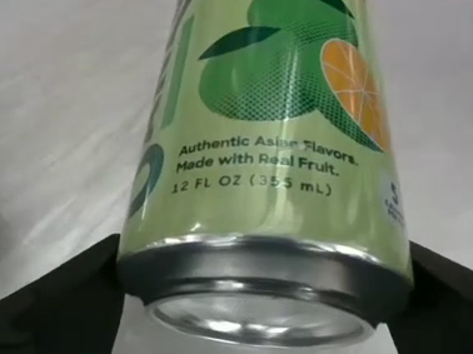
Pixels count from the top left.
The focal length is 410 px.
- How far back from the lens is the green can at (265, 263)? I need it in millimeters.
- 64 mm
